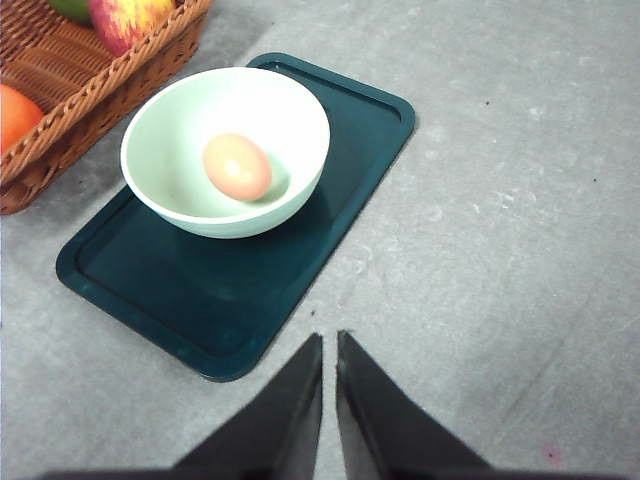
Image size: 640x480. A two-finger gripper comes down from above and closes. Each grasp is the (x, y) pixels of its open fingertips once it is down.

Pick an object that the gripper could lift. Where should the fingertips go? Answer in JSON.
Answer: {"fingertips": [[114, 209], [237, 152]]}

